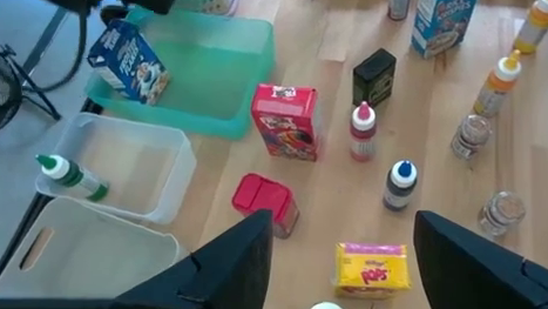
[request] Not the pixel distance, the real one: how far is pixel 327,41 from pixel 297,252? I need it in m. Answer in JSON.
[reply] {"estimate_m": 0.36}
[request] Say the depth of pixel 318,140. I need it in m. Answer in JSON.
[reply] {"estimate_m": 0.52}
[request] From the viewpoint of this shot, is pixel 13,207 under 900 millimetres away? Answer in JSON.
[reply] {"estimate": false}
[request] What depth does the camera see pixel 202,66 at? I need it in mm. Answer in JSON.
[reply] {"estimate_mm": 664}
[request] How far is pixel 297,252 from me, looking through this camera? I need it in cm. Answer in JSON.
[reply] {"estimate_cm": 49}
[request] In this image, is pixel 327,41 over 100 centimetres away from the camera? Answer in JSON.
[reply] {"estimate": false}
